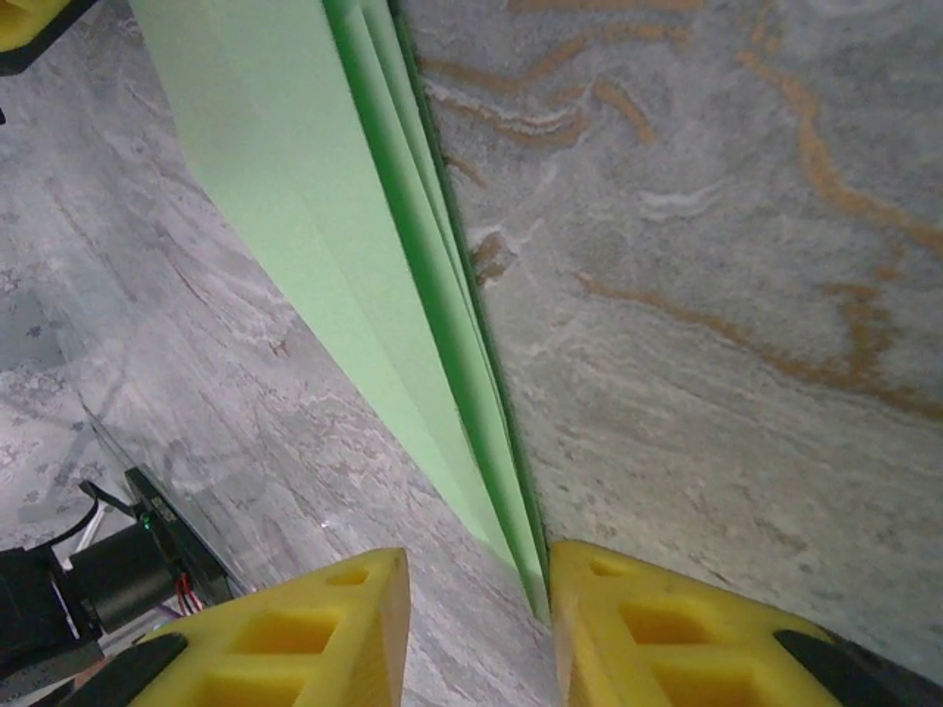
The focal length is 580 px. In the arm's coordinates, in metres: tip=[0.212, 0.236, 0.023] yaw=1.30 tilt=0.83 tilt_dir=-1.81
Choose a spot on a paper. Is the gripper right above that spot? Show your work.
Paper: at (299, 114)
Going straight down, the gripper lands at: (514, 546)
Gap right in the image: about -0.050 m
Gap up in the image: about 0.067 m
Image right, in the arm's axes = (cos(yaw), sin(yaw)) = (cos(1.30), sin(1.30)) = (0.267, 0.964)
Image up, in the arm's axes = (-sin(yaw), cos(yaw)) = (-0.964, 0.267)
Move = gap right * image right + gap up * image up = -0.050 * (0.267, 0.964) + 0.067 * (-0.964, 0.267) = (-0.078, -0.030) m
Target = tip + move = (0.212, 0.236) + (-0.078, -0.030) = (0.134, 0.206) m
Length of the move = sqrt((-0.078)^2 + (-0.030)^2) = 0.084 m
Lined up (within 0.02 m)? 0.084 >= 0.02, so no
